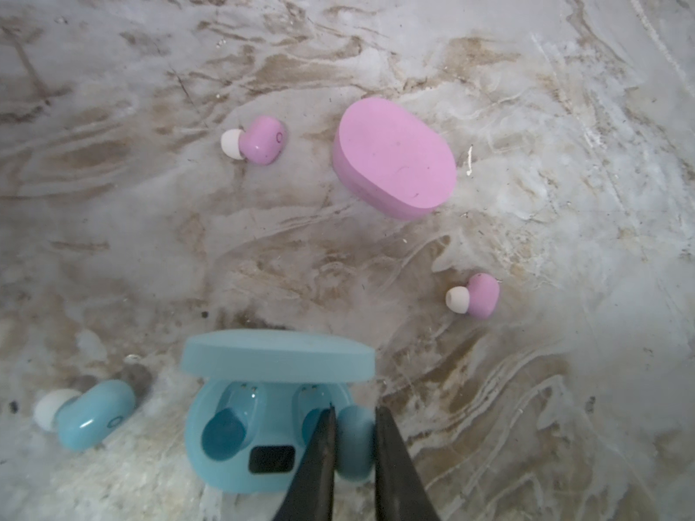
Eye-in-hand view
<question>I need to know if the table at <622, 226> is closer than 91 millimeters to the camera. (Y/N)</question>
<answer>N</answer>
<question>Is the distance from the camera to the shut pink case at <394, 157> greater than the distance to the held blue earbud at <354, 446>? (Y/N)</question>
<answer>Y</answer>
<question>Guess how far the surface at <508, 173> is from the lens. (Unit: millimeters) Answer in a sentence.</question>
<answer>From the lens, the surface at <508, 173> is about 175 millimeters away.</answer>
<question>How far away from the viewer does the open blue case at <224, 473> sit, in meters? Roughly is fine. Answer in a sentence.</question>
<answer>In camera coordinates, the open blue case at <224, 473> has a depth of 0.10 meters.</answer>
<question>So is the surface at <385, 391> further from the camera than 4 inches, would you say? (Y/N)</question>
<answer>Y</answer>
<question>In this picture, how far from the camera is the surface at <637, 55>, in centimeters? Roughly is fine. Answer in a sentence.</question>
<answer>Seen from the camera, the surface at <637, 55> lies at a depth of 23 centimeters.</answer>
